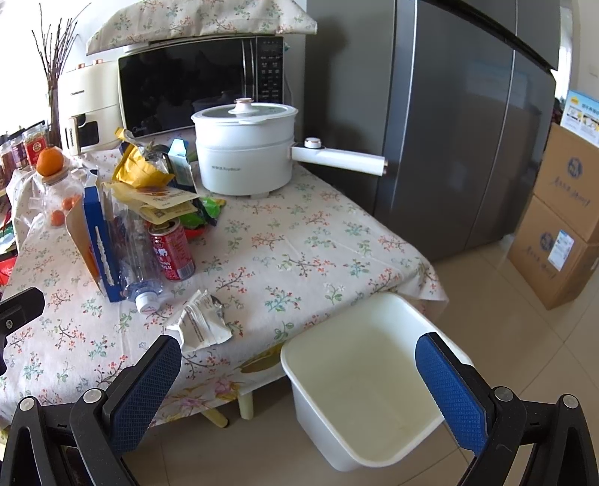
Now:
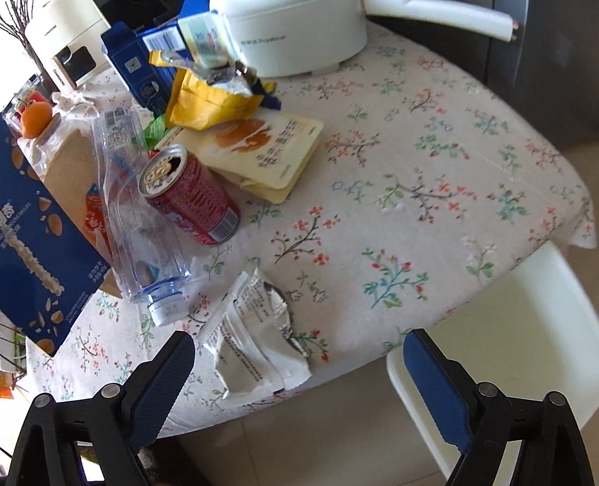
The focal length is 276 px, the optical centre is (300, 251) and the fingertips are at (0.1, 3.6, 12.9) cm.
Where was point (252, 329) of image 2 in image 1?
[203, 310]
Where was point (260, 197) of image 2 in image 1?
[210, 260]
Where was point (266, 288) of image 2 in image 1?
[211, 297]
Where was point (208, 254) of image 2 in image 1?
[175, 285]
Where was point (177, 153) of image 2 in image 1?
[173, 220]
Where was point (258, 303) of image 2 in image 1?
[206, 301]
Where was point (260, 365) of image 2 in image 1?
[204, 331]
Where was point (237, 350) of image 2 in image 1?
[192, 320]
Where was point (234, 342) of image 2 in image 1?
[191, 315]
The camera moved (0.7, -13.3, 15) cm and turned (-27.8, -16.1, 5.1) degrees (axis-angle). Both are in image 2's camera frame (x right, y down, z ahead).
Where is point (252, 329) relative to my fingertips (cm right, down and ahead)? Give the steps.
Match in image 1: (203, 310)
Lens distortion: small
With the camera's turn undone = (203, 310) rotated by (27.8, 16.1, -5.1) degrees = (284, 178)
Parallax in y = 178 - 329 = -151 px
Pixels from centre = 178 - 251 = -73 px
Depth = (focal length * move down - pixels from centre * move ahead) / parallax = (276 * (-13.3) - (-73) * 15) / (-151) = (-3670.8 - (-1095)) / (-151) = -2575.8 / (-151) = 17.1 cm
Right of the camera ≈ -3.1 cm
Down from the camera ≈ 5.0 cm
From the fingertips = (right, down, depth) - fingertips = (-3.1, 5.0, 17.1) - (0.1, 3.6, 12.9) = (-3.2, 1.4, 4.2) cm
Would the fingertips close on that exact spot? no
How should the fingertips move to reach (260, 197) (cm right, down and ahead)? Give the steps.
Match in image 1: (210, 260)
Lens distortion: small
With the camera's turn undone = (210, 260) rotated by (27.8, 16.1, -5.1) degrees = (282, 125)
Parallax in y = 125 - 197 = -72 px
Pixels from centre = 125 - 251 = -126 px
Depth = (focal length * move down - pixels from centre * move ahead) / parallax = (276 * (-13.3) - (-126) * 15) / (-72) = (-3670.8 - (-1890)) / (-72) = -1780.8 / (-72) = 24.7 cm
Right of the camera = (x - centre x) * depth / focal length = (260 - 300) * 24.7 / 276 = -3.6 cm
Down from the camera = (y - centre y) * depth / focal length = (197 - 251) * 24.7 / 276 = -4.8 cm
From the fingertips = (right, down, depth) - fingertips = (-3.6, -4.8, 24.7) - (0.1, 3.6, 12.9) = (-3.7, -8.4, 11.8) cm
Would the fingertips close on that exact spot? no
